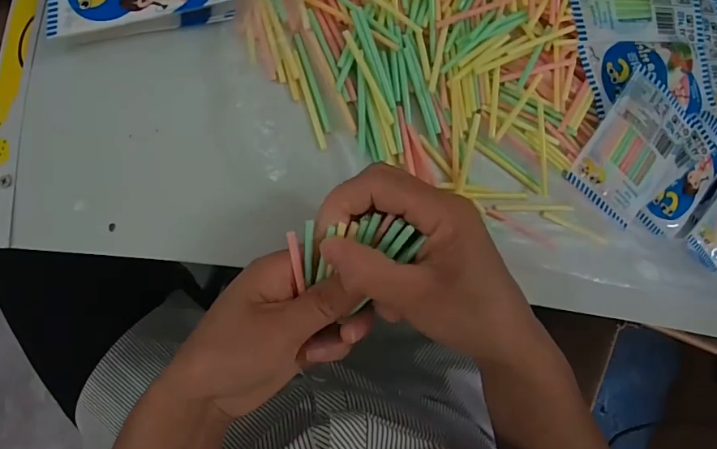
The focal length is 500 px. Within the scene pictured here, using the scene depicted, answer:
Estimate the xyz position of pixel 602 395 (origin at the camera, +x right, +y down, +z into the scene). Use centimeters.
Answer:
(38.8, 24.0, 67.5)

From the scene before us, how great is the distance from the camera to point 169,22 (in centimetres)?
25.6

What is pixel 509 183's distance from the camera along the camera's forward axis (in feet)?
1.010

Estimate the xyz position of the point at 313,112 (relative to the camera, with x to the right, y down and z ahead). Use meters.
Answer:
(-0.024, -0.064, 0.278)

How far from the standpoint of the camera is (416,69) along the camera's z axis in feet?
0.934

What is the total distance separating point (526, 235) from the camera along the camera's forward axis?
1.001ft

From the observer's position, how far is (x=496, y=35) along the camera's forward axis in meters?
0.294

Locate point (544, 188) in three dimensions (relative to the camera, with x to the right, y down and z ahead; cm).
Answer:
(11.9, -2.7, 30.5)

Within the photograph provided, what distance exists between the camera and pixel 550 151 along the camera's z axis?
1.032 feet

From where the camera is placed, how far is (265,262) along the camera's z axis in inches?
8.99

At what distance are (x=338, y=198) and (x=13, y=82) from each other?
20.9 centimetres

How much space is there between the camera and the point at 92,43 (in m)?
0.248

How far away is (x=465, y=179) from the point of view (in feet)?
0.962
